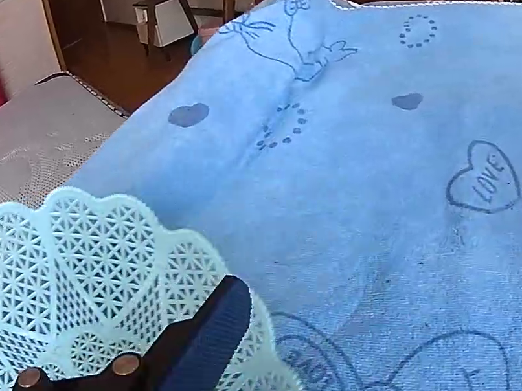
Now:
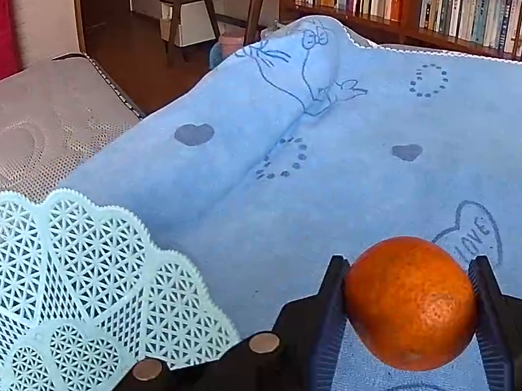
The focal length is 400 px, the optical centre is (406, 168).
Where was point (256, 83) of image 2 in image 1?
[244, 56]
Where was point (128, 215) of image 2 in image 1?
[132, 200]
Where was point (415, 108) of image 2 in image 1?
[408, 59]
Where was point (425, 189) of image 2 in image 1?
[432, 135]
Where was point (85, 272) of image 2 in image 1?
[96, 272]
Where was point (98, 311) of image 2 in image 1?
[115, 311]
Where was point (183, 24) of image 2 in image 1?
[160, 25]
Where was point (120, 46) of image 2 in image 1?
[100, 58]
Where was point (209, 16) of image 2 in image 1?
[184, 11]
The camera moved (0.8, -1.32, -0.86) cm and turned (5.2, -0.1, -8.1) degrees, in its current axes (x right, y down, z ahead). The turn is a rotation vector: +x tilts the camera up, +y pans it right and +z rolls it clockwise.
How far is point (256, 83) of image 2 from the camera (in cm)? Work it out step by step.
In image 1: (244, 56)
Lens distortion: too large to triangulate
Depth by eye ≈ 37.0 cm
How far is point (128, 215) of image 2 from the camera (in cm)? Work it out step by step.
In image 1: (132, 200)
Lens distortion: too large to triangulate
Depth by eye ≈ 16.9 cm
